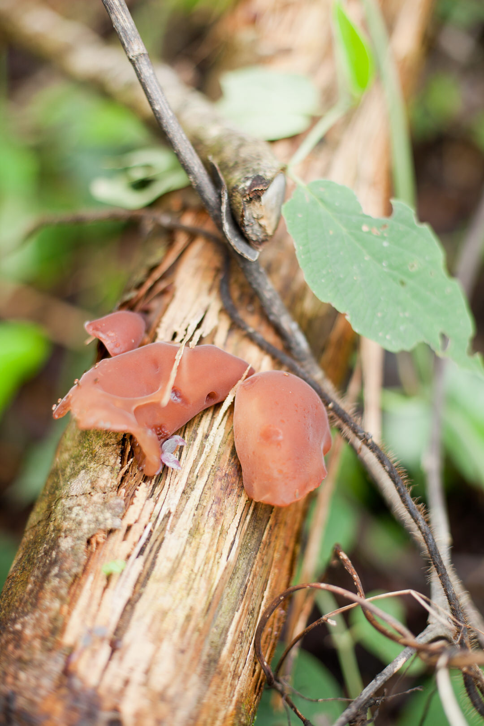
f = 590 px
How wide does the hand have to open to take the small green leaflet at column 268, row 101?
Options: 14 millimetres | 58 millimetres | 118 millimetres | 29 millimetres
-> 29 millimetres
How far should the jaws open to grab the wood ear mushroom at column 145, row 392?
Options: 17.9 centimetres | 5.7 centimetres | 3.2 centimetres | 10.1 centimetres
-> 5.7 centimetres
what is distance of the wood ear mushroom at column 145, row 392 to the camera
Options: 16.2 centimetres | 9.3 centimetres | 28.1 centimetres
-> 16.2 centimetres
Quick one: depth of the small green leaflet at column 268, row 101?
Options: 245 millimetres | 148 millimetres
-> 245 millimetres
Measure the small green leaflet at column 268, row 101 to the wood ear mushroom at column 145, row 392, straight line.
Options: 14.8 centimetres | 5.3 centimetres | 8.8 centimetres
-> 14.8 centimetres
